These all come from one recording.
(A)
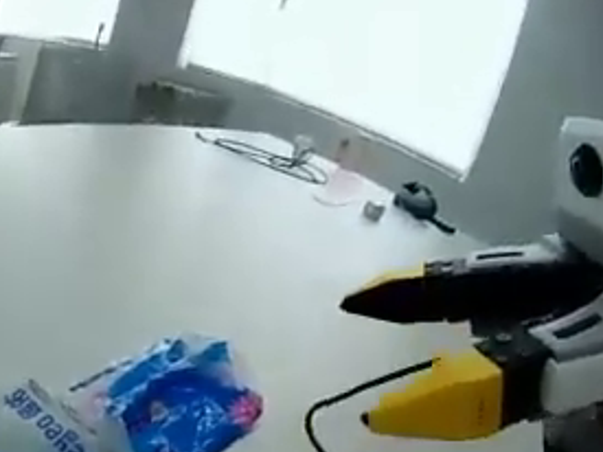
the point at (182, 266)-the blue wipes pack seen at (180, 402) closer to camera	The blue wipes pack seen at (180, 402)
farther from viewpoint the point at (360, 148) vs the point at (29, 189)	The point at (360, 148)
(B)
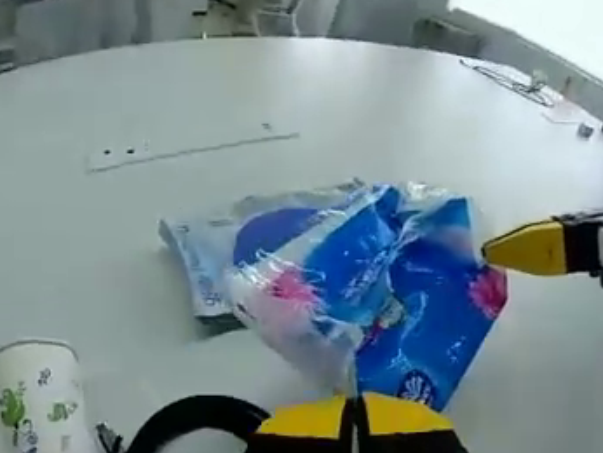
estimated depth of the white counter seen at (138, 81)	61.8 centimetres
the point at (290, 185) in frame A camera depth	117.2 centimetres
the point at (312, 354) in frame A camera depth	47.7 centimetres
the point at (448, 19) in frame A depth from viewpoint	205.7 centimetres
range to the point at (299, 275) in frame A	65.7 centimetres
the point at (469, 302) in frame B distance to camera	17.3 centimetres
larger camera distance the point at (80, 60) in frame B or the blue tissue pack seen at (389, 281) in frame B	The point at (80, 60) in frame B
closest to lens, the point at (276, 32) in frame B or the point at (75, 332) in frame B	The point at (75, 332) in frame B
